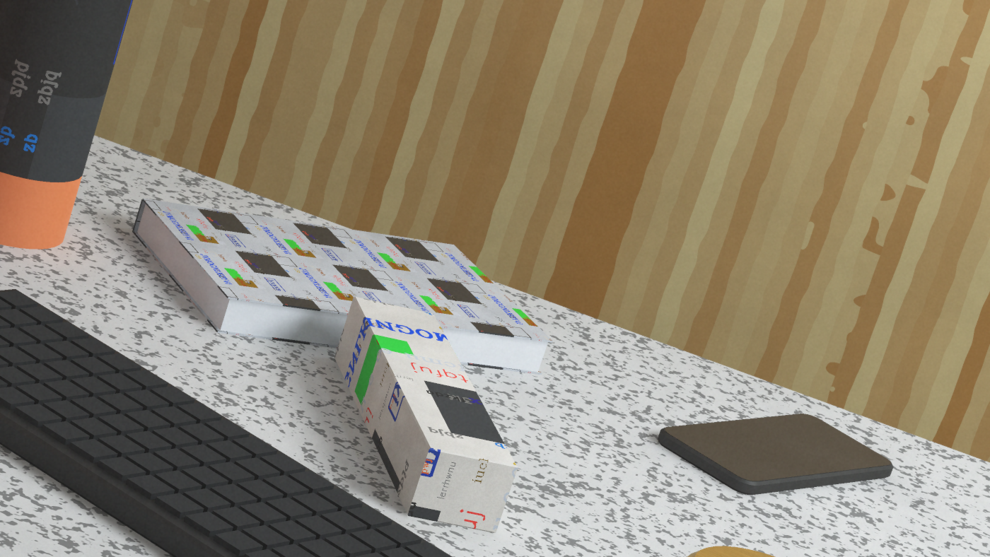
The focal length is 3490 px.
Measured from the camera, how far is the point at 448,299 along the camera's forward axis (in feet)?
6.516

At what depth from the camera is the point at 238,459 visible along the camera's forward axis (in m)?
1.674

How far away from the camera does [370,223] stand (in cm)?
247.5

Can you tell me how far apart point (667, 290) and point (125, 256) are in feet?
1.947

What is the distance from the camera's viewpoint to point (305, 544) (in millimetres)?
1598

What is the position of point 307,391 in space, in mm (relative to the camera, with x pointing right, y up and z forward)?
(-98, -60, 1837)

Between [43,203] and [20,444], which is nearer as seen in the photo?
[20,444]

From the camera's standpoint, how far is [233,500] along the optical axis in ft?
5.316

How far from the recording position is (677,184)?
2.424 metres

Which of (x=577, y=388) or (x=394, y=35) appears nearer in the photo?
(x=577, y=388)

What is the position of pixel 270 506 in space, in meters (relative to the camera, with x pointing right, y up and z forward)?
(-0.105, -0.106, 1.631)

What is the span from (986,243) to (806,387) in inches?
6.42

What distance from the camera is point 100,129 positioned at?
2497mm

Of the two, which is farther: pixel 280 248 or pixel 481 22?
pixel 481 22

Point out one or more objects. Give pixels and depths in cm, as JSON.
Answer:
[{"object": "phone", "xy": [775, 453], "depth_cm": 195.1}]

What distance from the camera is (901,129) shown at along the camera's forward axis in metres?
2.384

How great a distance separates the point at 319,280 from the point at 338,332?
0.150 ft

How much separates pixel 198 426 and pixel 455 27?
78.2 centimetres
